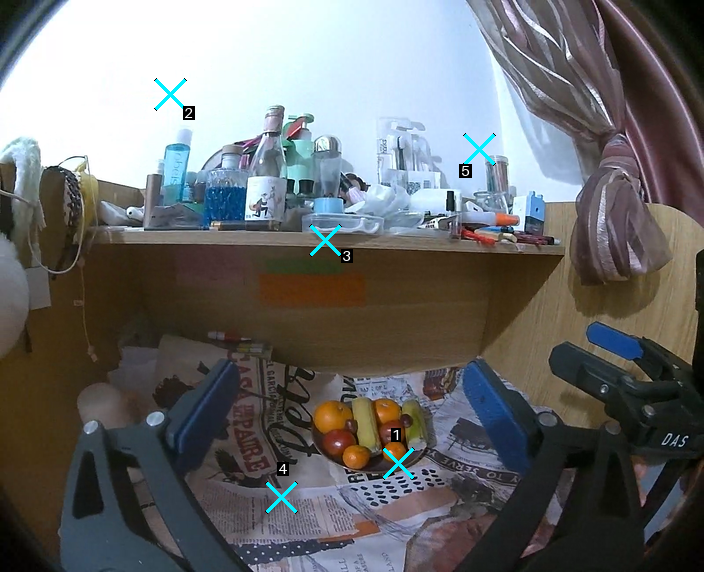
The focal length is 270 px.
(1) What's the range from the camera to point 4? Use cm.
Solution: 26.7 centimetres
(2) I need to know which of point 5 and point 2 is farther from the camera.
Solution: Point 5
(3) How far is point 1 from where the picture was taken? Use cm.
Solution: 33.4 centimetres
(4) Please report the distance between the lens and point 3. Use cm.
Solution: 28.8 centimetres
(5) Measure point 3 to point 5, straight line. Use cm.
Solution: 50.5 centimetres
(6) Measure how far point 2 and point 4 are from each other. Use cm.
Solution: 76.6 centimetres
